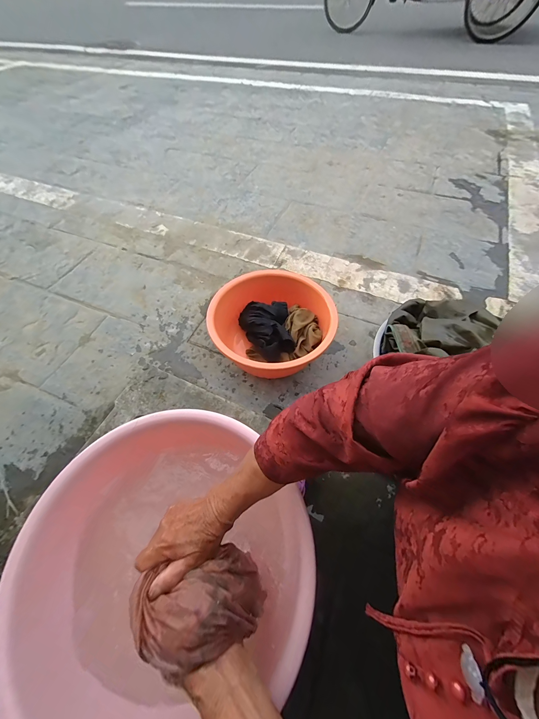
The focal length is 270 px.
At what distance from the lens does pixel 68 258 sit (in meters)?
1.101

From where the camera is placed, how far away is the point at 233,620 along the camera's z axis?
289 mm

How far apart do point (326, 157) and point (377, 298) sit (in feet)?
3.839

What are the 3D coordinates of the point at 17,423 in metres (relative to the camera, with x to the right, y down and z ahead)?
(-0.676, 0.173, 0.722)

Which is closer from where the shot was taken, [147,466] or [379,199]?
[147,466]

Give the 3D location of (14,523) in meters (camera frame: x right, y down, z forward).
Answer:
(-0.546, 0.351, 0.576)

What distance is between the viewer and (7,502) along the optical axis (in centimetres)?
61.5

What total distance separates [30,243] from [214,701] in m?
1.573

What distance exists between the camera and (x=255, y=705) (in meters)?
0.260

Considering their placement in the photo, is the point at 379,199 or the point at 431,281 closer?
the point at 431,281

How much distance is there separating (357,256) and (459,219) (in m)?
0.574

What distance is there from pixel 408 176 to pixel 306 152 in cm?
61.5

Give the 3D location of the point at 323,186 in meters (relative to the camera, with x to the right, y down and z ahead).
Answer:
(0.280, -0.894, 1.393)

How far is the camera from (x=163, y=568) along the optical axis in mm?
328

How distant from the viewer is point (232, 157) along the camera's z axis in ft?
5.311

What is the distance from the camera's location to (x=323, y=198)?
1.331 m

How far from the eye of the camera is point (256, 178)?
4.735ft

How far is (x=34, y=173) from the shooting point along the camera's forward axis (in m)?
1.565

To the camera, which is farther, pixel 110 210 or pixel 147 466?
pixel 110 210

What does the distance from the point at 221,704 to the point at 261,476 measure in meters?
0.203

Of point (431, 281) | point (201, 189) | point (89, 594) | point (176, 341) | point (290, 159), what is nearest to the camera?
point (89, 594)

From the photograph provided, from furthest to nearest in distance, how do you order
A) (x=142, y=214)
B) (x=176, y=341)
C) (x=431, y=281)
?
1. (x=142, y=214)
2. (x=431, y=281)
3. (x=176, y=341)

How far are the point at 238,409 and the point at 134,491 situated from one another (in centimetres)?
27.0
